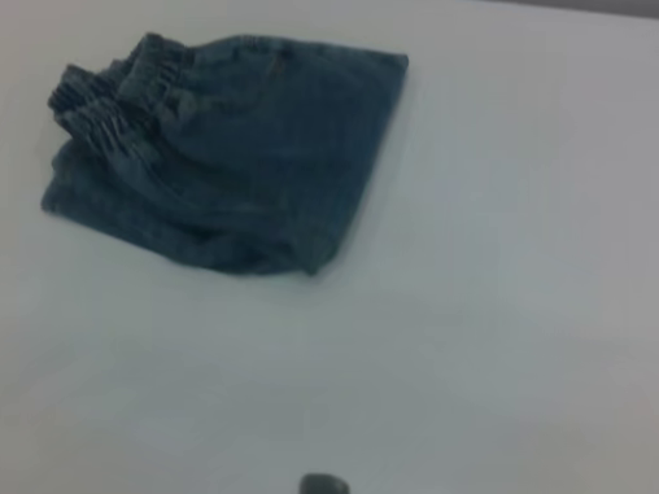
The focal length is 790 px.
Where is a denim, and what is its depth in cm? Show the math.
Position in the image: (221, 154)
Edge pixels: (68, 131), (370, 170)
Size in the image = √((370 − 68)² + (170 − 131)²) = 305 px
True size ≈ 24.1 cm
Depth = focal length × true size / size in the image = 790 × 24.1 / 305 = 62.4 cm
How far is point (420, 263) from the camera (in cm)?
58.6
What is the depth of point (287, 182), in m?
0.608
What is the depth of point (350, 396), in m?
0.537
